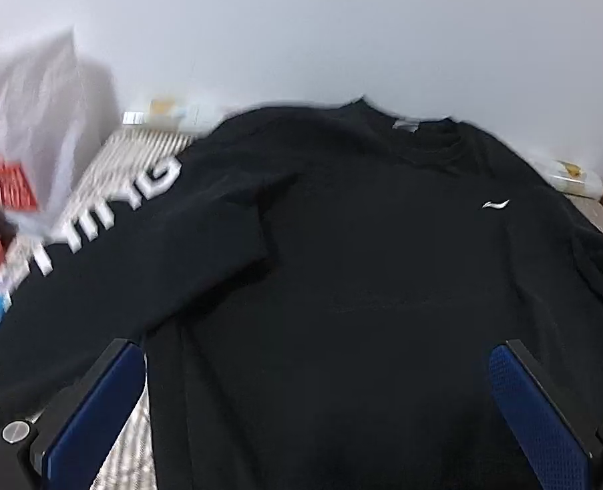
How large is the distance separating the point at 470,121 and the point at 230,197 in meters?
0.436

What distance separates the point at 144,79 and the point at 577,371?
67.9 cm

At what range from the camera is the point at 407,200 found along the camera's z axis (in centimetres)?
52.6

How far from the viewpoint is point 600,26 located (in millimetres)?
501

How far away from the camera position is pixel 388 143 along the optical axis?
1.883 feet

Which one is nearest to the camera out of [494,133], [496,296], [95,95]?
[496,296]

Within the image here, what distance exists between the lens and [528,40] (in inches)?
20.99

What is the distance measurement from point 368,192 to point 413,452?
33.9 centimetres

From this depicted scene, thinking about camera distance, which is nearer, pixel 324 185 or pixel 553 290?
pixel 553 290

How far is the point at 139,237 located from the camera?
15.92 inches

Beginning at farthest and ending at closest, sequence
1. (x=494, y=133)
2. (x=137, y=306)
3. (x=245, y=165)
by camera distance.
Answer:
(x=494, y=133)
(x=245, y=165)
(x=137, y=306)

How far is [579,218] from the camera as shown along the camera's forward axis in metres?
0.534

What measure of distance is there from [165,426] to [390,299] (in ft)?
0.765

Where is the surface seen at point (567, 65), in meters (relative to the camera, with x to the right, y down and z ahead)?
(0.460, -0.308, 0.554)

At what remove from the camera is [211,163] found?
499 mm

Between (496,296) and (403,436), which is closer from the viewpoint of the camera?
(403,436)

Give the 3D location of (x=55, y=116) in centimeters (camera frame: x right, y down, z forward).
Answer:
(-35.1, -17.6, 48.7)

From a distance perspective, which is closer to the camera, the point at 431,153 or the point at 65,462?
the point at 65,462

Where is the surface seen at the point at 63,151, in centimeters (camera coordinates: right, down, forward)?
(-35.3, -13.2, 52.2)

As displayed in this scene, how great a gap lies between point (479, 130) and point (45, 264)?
63.3 cm

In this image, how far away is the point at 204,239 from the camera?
38.8cm

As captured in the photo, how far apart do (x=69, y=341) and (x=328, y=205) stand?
325mm

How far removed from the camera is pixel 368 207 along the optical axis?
50.1 centimetres
